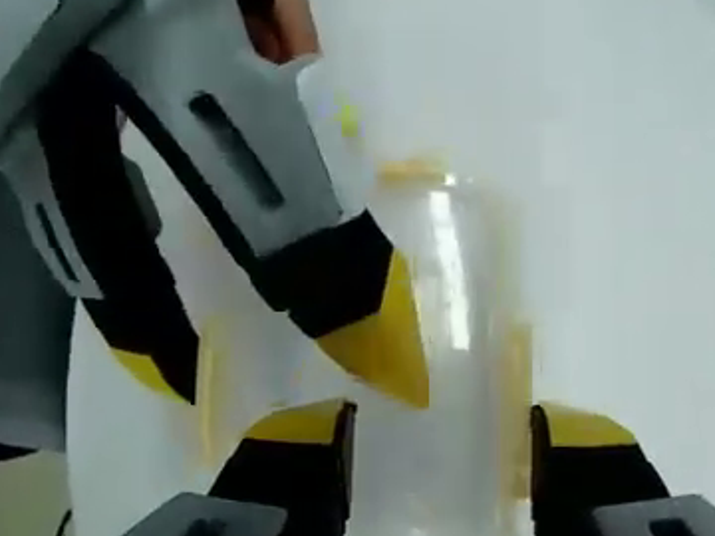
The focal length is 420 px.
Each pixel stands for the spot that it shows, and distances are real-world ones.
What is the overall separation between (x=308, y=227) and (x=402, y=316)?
0.033 metres

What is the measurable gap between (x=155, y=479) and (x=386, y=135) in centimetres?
25.1

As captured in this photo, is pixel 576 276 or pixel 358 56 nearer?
pixel 576 276

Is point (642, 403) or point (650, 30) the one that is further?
point (650, 30)

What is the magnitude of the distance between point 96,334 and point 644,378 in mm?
331

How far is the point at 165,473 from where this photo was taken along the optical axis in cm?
21.2

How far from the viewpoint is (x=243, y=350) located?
8.72 inches

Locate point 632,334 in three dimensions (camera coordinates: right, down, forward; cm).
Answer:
(14.1, 3.9, 18.5)

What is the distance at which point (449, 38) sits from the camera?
0.812 feet

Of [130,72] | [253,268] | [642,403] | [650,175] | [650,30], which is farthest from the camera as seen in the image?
[650,30]

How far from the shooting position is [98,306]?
0.378 ft

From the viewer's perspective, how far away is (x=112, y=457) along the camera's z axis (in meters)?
0.221

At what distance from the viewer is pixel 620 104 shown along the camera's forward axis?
0.712ft

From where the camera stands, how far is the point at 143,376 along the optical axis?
0.438 ft

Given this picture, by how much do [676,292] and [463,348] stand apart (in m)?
0.125

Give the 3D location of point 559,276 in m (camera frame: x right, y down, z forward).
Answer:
(0.103, 0.006, 0.201)

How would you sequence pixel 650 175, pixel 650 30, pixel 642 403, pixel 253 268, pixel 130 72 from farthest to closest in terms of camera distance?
pixel 650 30 → pixel 650 175 → pixel 642 403 → pixel 253 268 → pixel 130 72

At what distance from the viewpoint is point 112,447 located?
0.222 metres

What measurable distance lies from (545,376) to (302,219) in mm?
164

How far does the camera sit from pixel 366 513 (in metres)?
0.189

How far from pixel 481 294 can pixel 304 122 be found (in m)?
0.161

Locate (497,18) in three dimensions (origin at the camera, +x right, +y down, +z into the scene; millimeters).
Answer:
(94, -176, 248)

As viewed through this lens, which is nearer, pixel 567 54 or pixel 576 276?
pixel 576 276
